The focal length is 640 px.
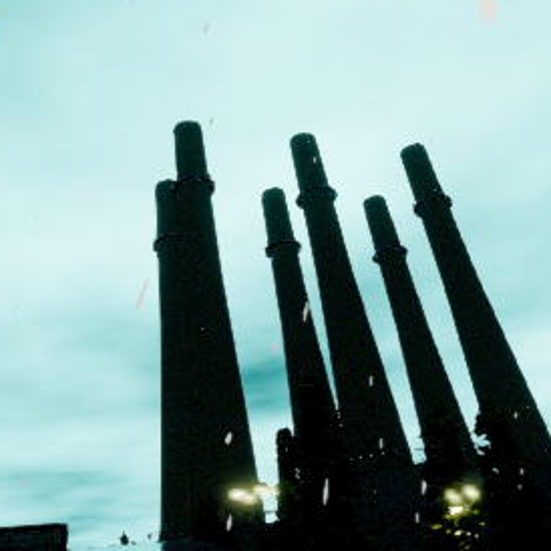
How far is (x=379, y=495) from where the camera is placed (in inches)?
2155

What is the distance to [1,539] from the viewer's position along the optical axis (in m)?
39.6

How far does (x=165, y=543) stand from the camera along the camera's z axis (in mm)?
48605

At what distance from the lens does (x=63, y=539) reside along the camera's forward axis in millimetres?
40653

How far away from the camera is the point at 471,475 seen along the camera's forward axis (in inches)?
2285
